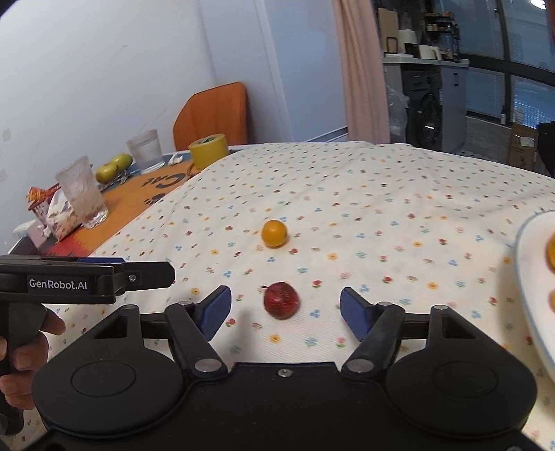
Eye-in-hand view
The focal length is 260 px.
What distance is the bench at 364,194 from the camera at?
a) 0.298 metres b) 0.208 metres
a
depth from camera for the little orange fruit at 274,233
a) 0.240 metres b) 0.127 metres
a
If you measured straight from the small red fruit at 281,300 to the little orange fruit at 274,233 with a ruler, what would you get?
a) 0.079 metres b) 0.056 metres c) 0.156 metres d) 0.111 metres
a
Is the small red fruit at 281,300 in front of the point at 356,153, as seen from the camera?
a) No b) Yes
b
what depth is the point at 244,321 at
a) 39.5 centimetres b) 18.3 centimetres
b
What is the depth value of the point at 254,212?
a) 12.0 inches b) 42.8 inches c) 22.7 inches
a
